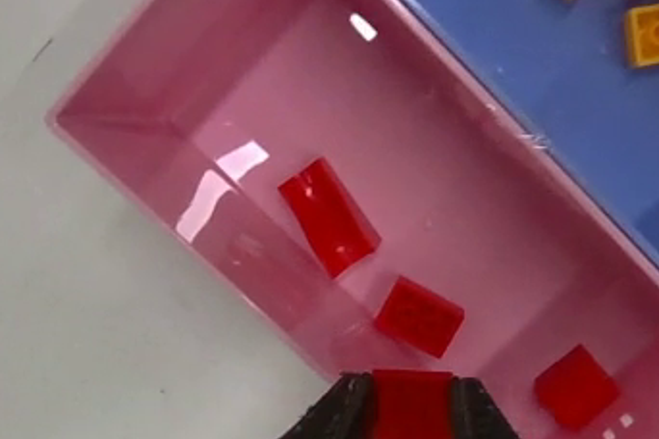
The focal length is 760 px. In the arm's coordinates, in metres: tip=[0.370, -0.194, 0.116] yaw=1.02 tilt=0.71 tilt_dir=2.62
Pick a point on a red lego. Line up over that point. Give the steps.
Red lego: pixel (340, 233)
Going straight down, the gripper lands at: (408, 390)
Gap right in the picture ~ -0.026 m
Gap up in the picture ~ 0.025 m
Picture right, in the arm's axes = (cos(yaw), sin(yaw)) = (cos(1.02), sin(1.02)) = (0.523, 0.852)
Picture up, in the arm's axes = (-sin(yaw), cos(yaw)) = (-0.852, 0.523)
Move = gap right * picture right + gap up * picture up = -0.026 * (0.523, 0.852) + 0.025 * (-0.852, 0.523) = (-0.035, -0.009) m
Target = tip + move = (0.370, -0.194) + (-0.035, -0.009) = (0.335, -0.203) m
Distance to move = sqrt((-0.035)**2 + (-0.009)**2) = 0.036 m
Lined up to begin with (within 0.02 m)? 0.036 >= 0.02, so no
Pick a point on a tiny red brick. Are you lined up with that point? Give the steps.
Tiny red brick: pixel (575, 387)
Going straight down, the gripper lands at: (408, 390)
Gap right in the picture ~ 0.047 m
Gap up in the picture ~ -0.024 m
Picture right, in the arm's axes = (cos(yaw), sin(yaw)) = (cos(1.02), sin(1.02)) = (0.523, 0.852)
Picture up, in the arm's axes = (-sin(yaw), cos(yaw)) = (-0.852, 0.523)
Move = gap right * picture right + gap up * picture up = 0.047 * (0.523, 0.852) + (-0.024) * (-0.852, 0.523) = (0.045, 0.027) m
Target = tip + move = (0.370, -0.194) + (0.045, 0.027) = (0.415, -0.167) m
Distance to move = sqrt(0.045**2 + 0.027**2) = 0.052 m
Lined up (within 0.02 m)? 0.052 >= 0.02, so no
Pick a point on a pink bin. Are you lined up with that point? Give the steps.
Pink bin: pixel (270, 58)
Going straight down, the gripper lands at: (408, 390)
Gap right in the picture ~ -0.047 m
Gap up in the picture ~ 0.078 m
Picture right, in the arm's axes = (cos(yaw), sin(yaw)) = (cos(1.02), sin(1.02)) = (0.523, 0.852)
Picture up, in the arm's axes = (-sin(yaw), cos(yaw)) = (-0.852, 0.523)
Move = gap right * picture right + gap up * picture up = -0.047 * (0.523, 0.852) + 0.078 * (-0.852, 0.523) = (-0.091, 0.001) m
Target = tip + move = (0.370, -0.194) + (-0.091, 0.001) = (0.279, -0.193) m
Distance to move = sqrt((-0.091)**2 + 0.001**2) = 0.091 m
Lined up (within 0.02 m)? 0.091 >= 0.02, so no
